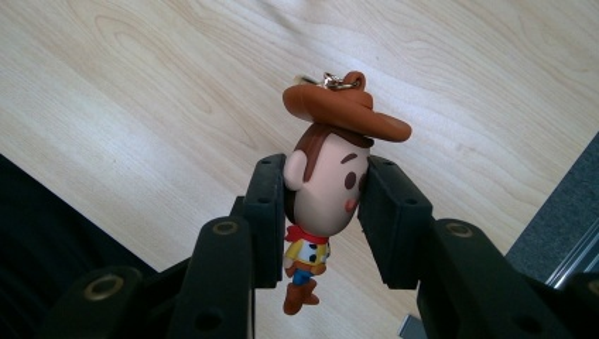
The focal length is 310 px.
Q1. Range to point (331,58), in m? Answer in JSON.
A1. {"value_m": 0.26}

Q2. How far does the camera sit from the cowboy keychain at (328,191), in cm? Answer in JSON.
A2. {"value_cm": 9}

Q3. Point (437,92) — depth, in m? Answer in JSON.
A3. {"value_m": 0.26}

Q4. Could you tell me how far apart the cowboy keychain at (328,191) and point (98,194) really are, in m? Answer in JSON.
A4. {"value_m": 0.24}

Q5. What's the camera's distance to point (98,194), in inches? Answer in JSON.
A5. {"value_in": 10}

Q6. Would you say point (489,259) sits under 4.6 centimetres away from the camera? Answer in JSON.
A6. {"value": false}

